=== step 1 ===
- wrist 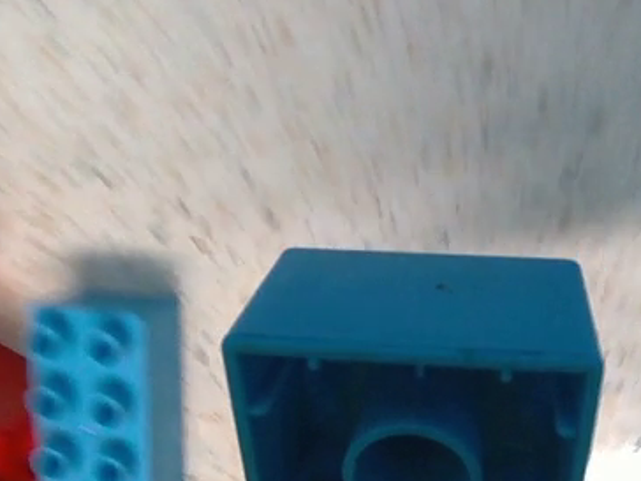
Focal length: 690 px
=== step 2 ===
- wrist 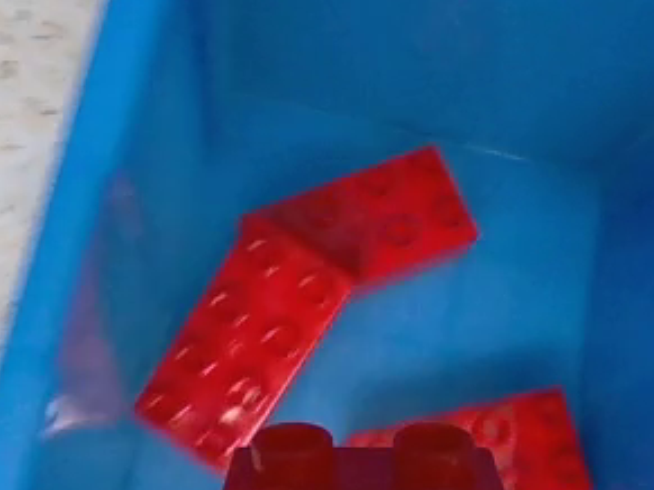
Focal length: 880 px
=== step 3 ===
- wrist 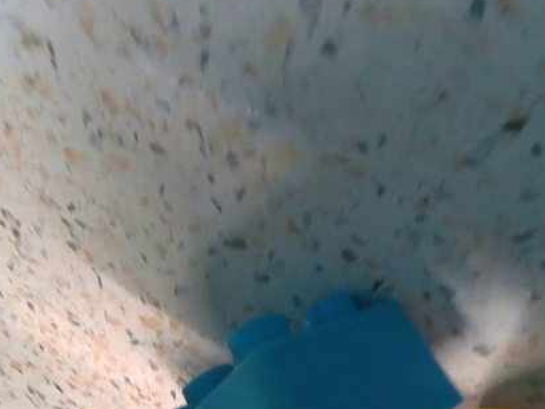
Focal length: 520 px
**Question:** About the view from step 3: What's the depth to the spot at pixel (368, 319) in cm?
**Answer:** 8.0

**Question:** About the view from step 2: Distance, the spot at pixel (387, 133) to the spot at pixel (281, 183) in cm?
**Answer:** 3.7

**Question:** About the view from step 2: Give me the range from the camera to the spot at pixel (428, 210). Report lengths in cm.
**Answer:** 25.6

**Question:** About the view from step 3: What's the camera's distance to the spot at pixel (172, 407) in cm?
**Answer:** 12.2

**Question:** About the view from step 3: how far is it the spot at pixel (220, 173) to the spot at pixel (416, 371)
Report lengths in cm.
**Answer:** 4.4

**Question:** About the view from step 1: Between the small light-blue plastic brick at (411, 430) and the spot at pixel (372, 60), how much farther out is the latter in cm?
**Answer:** 10.2

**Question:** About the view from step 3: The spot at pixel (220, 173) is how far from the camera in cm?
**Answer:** 8.7

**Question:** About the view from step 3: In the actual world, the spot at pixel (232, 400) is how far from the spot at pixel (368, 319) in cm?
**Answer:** 2.4

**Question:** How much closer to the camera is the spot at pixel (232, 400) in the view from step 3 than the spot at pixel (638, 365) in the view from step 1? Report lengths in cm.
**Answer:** 8.1

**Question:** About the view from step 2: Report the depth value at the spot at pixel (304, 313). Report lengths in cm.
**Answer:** 23.0

